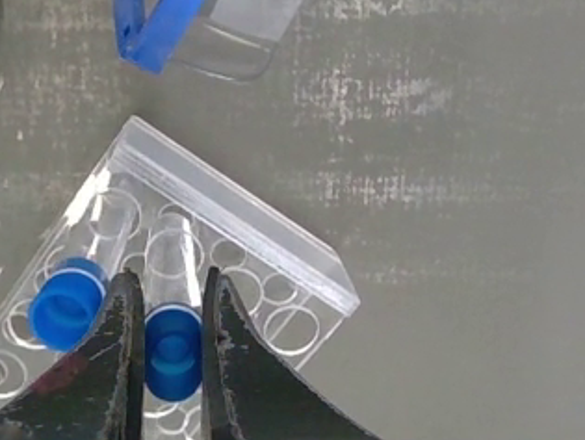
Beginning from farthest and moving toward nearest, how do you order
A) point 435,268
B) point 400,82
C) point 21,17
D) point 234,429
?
1. point 435,268
2. point 400,82
3. point 21,17
4. point 234,429

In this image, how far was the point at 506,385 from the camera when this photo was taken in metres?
0.253

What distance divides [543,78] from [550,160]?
0.082 ft

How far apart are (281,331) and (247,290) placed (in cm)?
2.0

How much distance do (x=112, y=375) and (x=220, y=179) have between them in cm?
12.7

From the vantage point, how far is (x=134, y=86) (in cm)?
20.2

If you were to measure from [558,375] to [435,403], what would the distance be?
4.1cm

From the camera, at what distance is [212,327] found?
4.46 inches

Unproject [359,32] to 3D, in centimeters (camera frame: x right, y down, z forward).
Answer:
(1.8, -5.2, 20.5)

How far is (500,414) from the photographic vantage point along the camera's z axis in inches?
10.11

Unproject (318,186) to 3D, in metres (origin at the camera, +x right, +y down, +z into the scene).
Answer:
(0.007, -0.010, 0.220)

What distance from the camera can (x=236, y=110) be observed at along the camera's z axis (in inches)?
8.22

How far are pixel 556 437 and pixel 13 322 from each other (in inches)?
7.34

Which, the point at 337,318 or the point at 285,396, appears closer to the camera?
the point at 285,396

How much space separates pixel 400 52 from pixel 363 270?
6.7 centimetres

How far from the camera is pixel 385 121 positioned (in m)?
0.216

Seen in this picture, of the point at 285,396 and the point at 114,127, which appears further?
the point at 114,127

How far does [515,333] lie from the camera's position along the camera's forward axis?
0.246 meters

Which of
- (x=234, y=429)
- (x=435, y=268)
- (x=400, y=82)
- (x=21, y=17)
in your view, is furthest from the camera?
(x=435, y=268)

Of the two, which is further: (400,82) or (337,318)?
(337,318)

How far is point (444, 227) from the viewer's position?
0.230 m

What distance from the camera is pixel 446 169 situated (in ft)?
0.733

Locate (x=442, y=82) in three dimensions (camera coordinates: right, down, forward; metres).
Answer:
(0.043, -0.039, 0.214)
